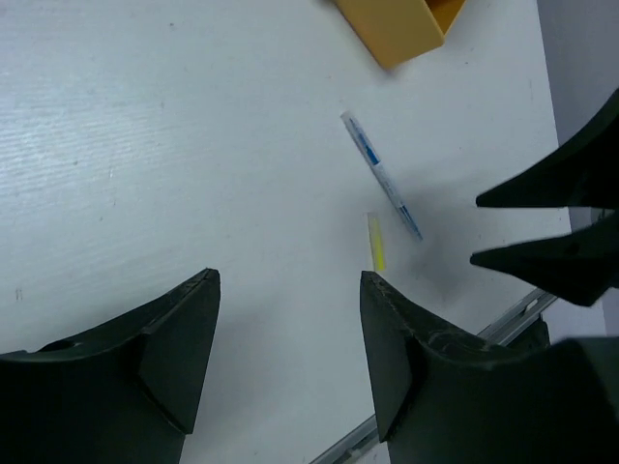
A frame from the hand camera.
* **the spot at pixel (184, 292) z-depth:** 0.116 m
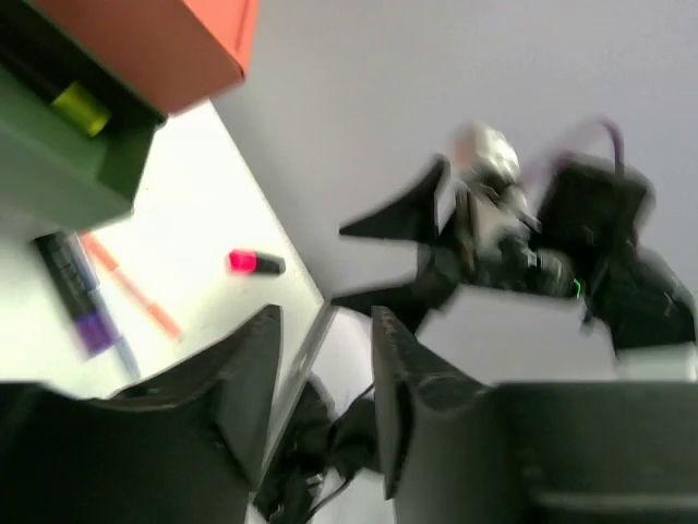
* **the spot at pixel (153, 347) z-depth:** 0.415 m
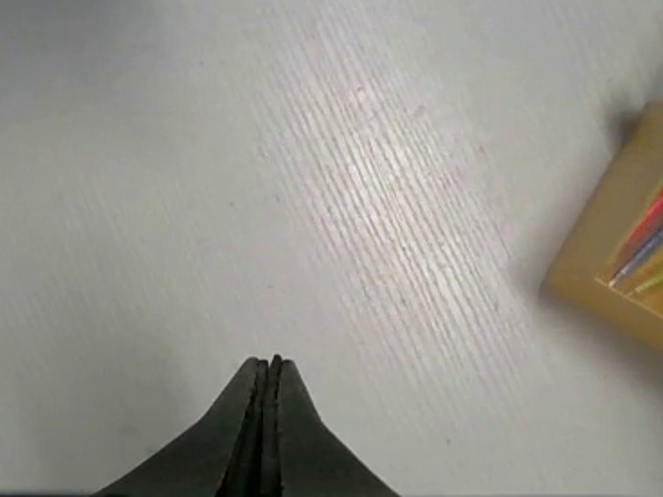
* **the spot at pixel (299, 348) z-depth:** 0.316 m
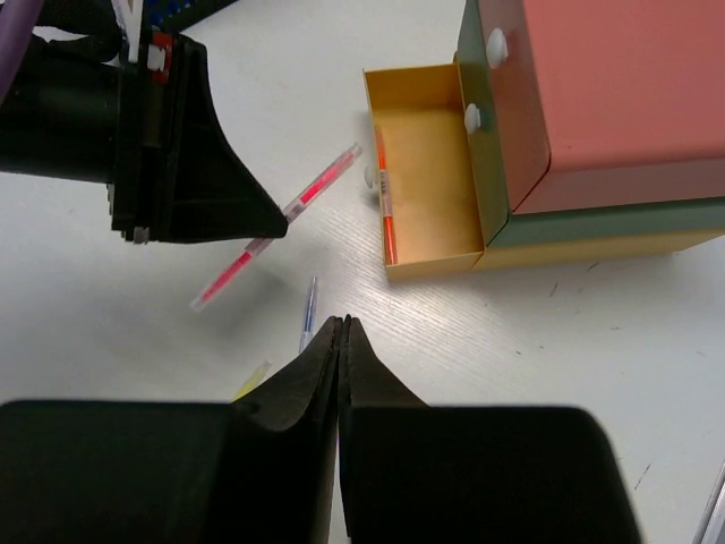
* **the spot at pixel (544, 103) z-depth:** 0.214 m
